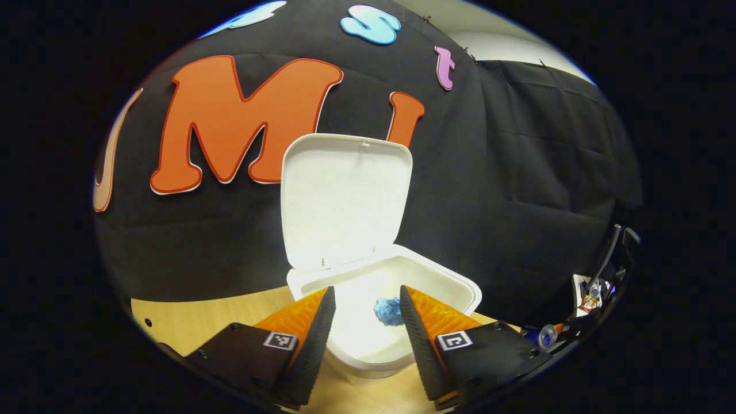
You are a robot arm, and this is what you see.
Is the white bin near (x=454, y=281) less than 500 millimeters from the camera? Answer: Yes.
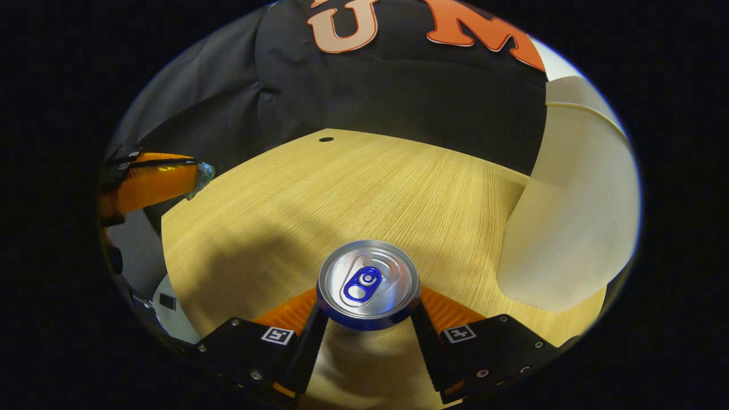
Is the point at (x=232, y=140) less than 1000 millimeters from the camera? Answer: Yes.
